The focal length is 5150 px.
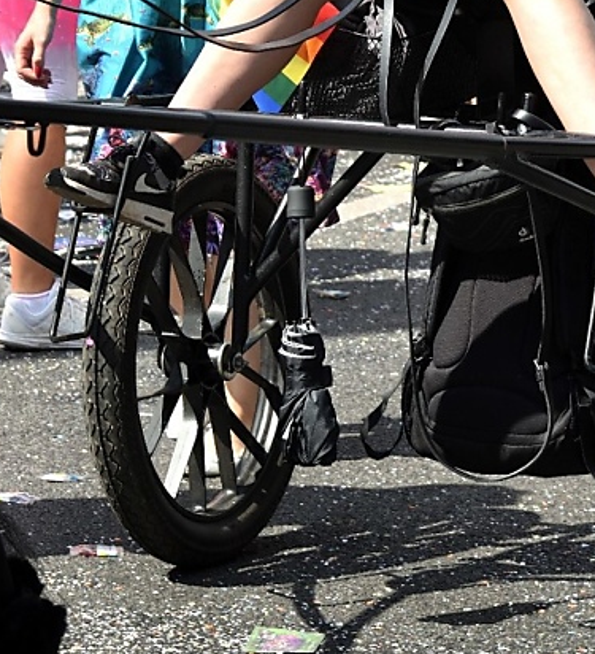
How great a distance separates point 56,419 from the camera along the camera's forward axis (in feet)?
39.9

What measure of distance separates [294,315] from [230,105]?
586 mm

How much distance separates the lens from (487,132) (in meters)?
7.95

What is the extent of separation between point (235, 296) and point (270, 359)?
707 millimetres

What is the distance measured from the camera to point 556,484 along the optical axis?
1105 centimetres

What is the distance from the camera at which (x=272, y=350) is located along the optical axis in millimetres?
10305

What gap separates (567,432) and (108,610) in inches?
37.4

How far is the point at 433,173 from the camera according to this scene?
9366 millimetres

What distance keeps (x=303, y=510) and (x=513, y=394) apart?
146 cm

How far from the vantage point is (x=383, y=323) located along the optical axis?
45.3 ft

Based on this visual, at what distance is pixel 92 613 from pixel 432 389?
29.7 inches

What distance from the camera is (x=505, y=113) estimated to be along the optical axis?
9.70m

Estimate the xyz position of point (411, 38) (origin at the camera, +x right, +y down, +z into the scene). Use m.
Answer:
(0.21, -0.54, 9.67)

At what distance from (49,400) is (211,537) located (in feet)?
8.66

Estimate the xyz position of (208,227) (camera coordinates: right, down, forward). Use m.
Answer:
(-0.17, -0.19, 10.12)

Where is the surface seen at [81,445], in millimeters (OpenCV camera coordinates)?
(-495, 271, 11831)

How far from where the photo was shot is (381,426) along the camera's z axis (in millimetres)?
11082

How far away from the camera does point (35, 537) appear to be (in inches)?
414
